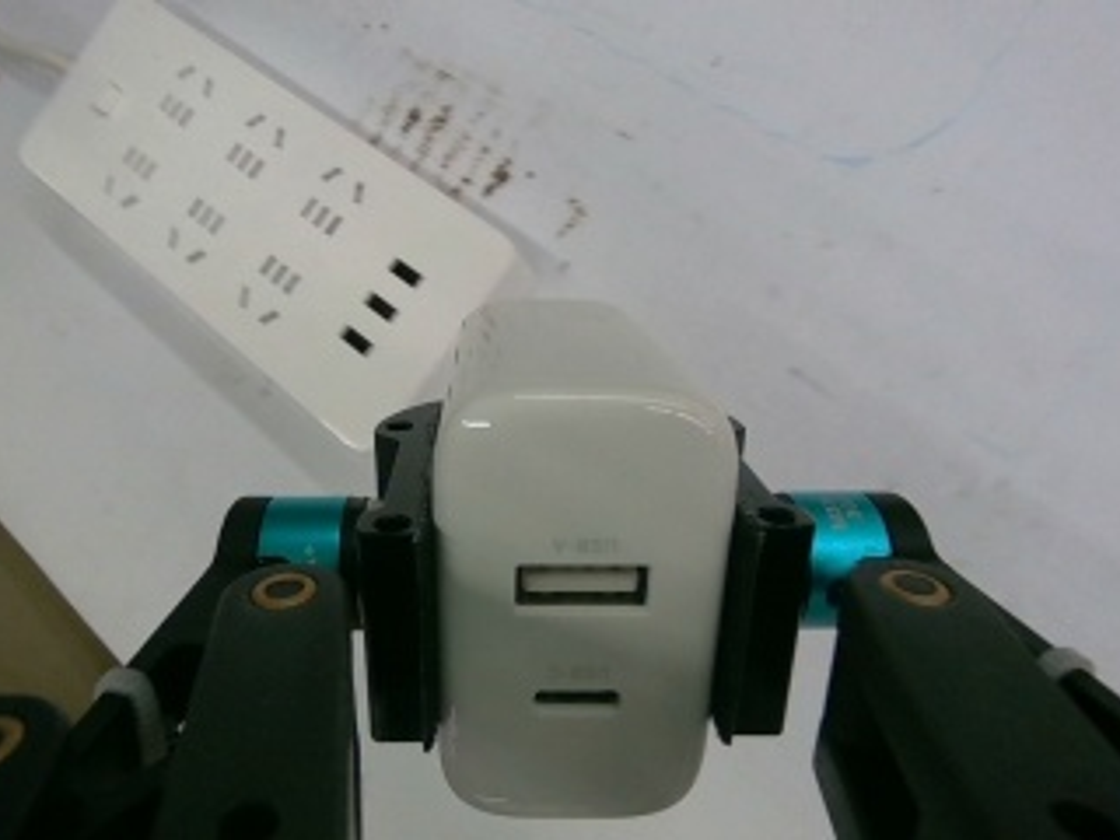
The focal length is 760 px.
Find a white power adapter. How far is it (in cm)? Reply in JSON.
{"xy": [589, 456], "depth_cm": 7.4}
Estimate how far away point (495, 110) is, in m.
0.285
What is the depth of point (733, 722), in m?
0.083
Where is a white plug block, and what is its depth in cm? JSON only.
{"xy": [316, 253], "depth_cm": 26.5}
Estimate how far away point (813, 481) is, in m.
0.232
